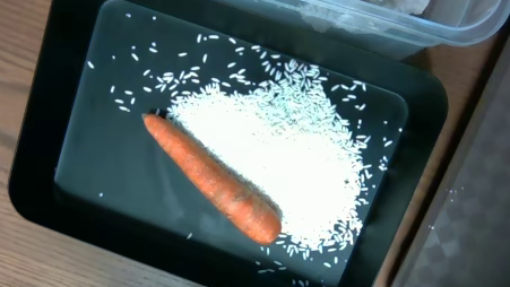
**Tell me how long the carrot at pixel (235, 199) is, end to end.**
13.6 cm.

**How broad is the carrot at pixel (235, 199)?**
2.3 cm.

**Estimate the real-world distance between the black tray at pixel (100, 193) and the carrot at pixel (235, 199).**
11.7 cm.

